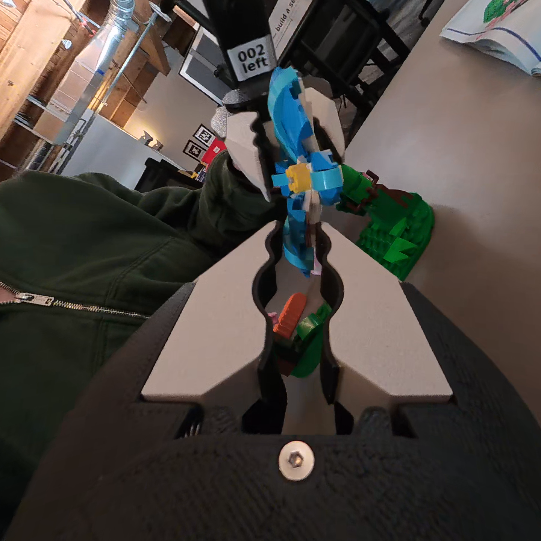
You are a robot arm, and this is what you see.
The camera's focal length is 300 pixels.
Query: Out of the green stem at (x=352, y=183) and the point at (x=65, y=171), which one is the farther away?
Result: The point at (x=65, y=171).
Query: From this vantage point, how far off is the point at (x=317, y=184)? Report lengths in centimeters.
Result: That's 12.6 cm.
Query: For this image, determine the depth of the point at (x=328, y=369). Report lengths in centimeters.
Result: 7.4 cm.
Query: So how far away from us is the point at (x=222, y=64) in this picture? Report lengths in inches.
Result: 54.7 in.
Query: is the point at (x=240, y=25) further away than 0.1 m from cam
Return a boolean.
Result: True
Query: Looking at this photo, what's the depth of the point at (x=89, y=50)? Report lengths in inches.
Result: It's 163.5 in away.
